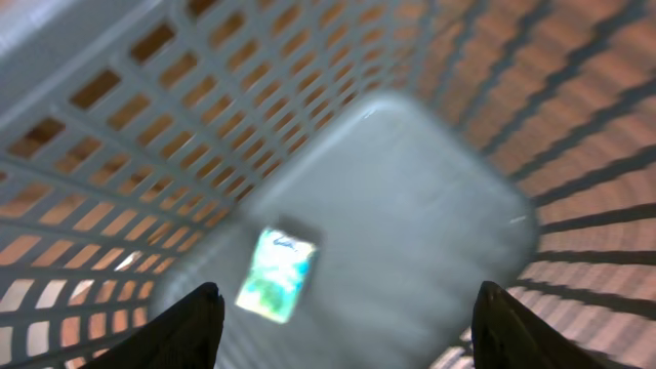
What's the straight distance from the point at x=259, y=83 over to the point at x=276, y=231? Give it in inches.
Approximately 5.8 inches.
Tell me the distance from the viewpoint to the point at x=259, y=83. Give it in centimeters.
Approximately 23.9 centimeters.
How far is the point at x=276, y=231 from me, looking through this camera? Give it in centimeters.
Approximately 32.6 centimeters.
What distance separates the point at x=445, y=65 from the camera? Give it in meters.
Approximately 0.275 meters.
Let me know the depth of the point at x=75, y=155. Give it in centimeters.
Approximately 17.9 centimeters.
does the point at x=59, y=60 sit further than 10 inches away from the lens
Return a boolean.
False
